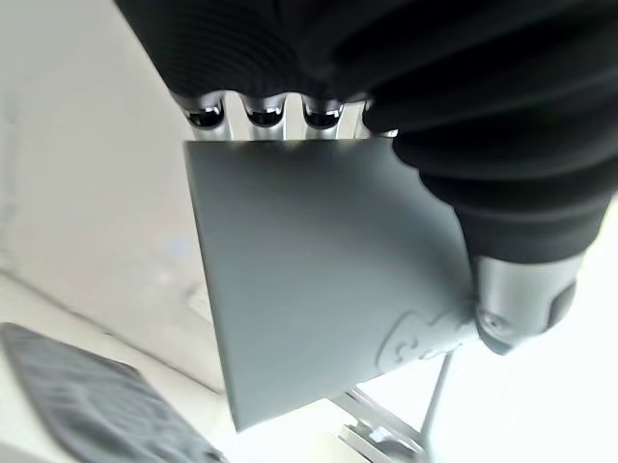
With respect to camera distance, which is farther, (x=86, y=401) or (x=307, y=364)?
(x=86, y=401)

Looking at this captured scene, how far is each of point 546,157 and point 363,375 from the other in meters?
0.070

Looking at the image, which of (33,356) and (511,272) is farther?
(33,356)

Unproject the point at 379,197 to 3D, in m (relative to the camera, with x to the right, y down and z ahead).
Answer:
(0.021, -0.016, 0.095)

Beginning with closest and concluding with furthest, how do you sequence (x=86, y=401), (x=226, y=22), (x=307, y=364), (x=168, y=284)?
(x=226, y=22)
(x=307, y=364)
(x=86, y=401)
(x=168, y=284)

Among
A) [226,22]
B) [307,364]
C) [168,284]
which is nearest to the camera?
[226,22]

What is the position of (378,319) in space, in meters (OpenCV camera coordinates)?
(0.019, 0.021, 0.088)

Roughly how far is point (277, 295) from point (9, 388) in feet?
0.960

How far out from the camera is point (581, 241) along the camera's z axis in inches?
2.50

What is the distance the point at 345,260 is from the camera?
8.6 cm

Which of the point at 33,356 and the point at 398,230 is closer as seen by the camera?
the point at 398,230

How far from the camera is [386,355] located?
0.298ft

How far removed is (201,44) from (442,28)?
50mm

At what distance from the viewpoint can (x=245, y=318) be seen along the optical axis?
0.078m

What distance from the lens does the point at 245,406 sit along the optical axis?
0.260 feet

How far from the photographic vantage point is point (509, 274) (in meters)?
0.074

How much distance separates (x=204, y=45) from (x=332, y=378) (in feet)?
0.293

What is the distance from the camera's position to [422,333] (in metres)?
0.093

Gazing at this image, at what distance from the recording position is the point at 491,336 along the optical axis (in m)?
0.094

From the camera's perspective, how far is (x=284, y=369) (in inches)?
3.20

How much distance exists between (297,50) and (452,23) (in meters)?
0.029

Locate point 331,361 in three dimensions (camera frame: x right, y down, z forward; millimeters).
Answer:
(5, 32, 85)
